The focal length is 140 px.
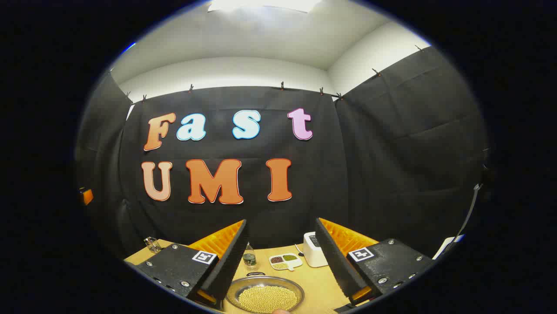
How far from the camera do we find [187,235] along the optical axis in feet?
2.136

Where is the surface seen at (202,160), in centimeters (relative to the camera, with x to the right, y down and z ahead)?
(-46.6, 0.1, 76.5)

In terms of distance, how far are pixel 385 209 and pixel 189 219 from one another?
1.239 metres

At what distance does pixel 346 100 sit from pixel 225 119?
99.2cm

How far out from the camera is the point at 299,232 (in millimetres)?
857

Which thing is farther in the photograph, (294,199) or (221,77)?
(221,77)

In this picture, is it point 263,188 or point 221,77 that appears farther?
point 221,77

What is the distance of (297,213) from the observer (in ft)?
2.881

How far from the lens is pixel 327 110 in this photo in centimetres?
105.7

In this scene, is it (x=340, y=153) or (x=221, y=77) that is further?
(x=221, y=77)

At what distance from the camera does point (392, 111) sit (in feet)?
2.045

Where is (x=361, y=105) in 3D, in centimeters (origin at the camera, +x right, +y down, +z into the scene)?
(64.3, -48.3, 85.9)

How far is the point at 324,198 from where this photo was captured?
3.024 feet

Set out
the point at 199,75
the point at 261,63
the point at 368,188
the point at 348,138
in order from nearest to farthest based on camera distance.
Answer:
the point at 368,188
the point at 348,138
the point at 199,75
the point at 261,63

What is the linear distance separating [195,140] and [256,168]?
45.7 cm

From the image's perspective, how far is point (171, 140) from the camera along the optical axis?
737 millimetres

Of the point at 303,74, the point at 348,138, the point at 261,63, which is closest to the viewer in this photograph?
the point at 348,138

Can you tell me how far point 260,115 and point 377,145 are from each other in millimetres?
835

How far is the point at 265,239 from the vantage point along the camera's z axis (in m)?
0.785

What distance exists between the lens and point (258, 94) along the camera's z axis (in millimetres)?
971

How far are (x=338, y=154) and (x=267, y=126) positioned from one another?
577 millimetres

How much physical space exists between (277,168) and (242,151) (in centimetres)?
25.4

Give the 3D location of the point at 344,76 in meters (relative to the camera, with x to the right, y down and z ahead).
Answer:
(0.944, -1.356, 1.478)
